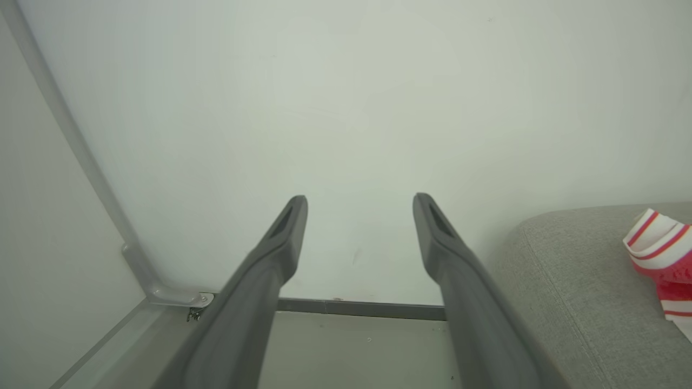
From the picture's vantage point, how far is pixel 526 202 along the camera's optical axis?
46.1cm

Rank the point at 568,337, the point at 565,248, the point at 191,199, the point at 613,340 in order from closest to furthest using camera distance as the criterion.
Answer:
the point at 613,340, the point at 568,337, the point at 565,248, the point at 191,199

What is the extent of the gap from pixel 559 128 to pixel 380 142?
0.887 feet

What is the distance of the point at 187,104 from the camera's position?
0.508 meters

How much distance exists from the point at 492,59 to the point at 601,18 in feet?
0.442

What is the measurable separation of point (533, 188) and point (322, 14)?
17.19 inches

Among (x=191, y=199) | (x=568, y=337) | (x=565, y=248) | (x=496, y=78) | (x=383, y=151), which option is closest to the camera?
(x=568, y=337)

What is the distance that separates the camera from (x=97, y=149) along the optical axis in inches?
23.95

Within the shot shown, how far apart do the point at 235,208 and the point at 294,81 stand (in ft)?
1.041

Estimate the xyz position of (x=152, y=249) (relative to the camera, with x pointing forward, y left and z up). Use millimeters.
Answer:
(732, 534, -157)

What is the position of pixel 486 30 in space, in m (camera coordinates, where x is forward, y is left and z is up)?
(0.360, -0.192, 0.223)

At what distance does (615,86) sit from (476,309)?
482mm

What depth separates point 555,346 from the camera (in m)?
0.256

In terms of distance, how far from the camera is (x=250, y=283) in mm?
73

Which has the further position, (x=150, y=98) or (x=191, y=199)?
(x=191, y=199)

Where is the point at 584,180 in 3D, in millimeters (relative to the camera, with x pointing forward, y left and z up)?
(422, -384, 21)

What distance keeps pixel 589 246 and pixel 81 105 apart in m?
0.931

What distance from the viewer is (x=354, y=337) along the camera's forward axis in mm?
639

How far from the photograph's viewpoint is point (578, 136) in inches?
15.56

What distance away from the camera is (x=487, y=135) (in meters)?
0.423

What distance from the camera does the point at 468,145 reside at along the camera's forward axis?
1.432 ft

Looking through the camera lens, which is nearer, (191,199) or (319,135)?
(319,135)

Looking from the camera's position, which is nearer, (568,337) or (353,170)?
(568,337)
